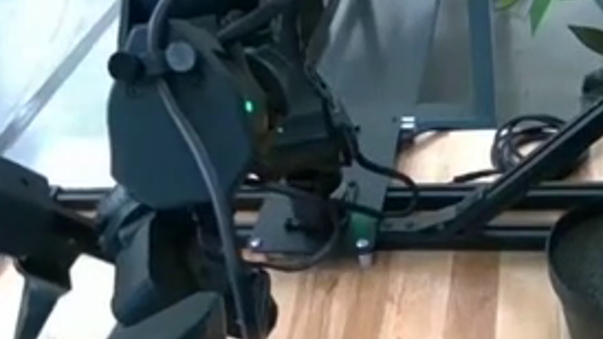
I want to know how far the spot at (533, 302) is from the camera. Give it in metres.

roughly 0.603 m

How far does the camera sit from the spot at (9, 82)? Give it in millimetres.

roughly 3101 mm

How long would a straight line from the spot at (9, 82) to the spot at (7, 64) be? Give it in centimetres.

roughly 16.3 cm

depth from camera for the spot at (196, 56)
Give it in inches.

roughly 11.9 in

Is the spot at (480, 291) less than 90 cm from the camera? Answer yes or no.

yes

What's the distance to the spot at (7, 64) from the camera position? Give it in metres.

roughly 3.226 m

